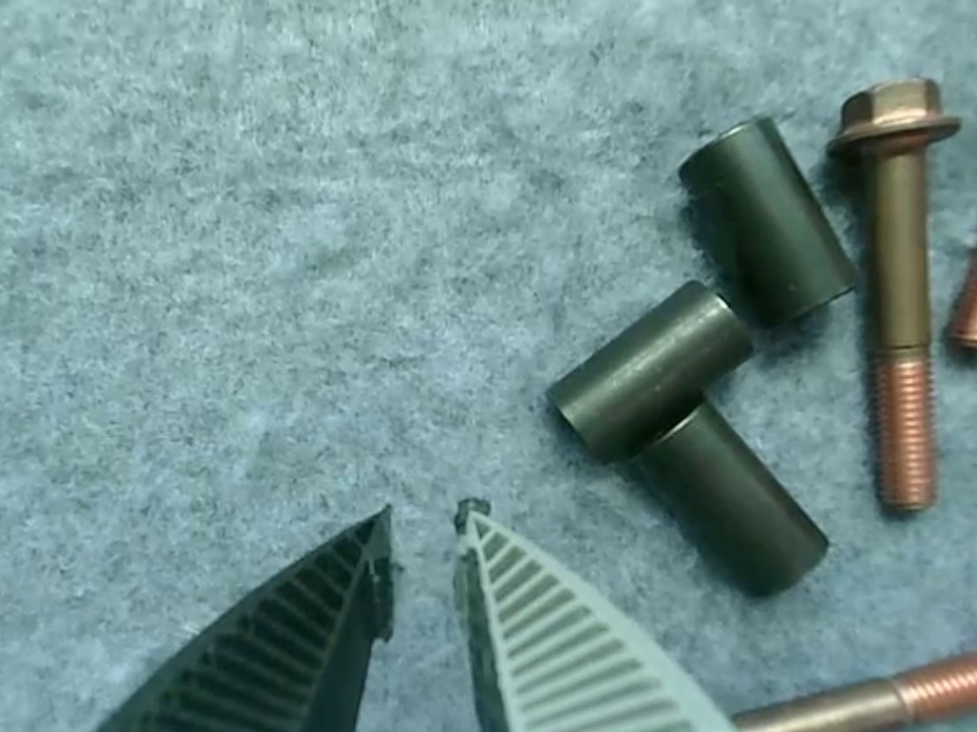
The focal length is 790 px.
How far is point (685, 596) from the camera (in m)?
0.152
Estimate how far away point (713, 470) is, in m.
0.138
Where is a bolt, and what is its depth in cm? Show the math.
Pixel: (897, 298)
Opposite edges: (875, 481), (898, 82)
Size in pixels = √((898 − 875)² + (481 − 82)²) = 400 px
Real size ≈ 7.1 cm
Distance from the camera = focal length × real size ÷ size in pixels = 790 × 7.1 ÷ 400 = 14.0 cm
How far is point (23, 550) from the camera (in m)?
0.167
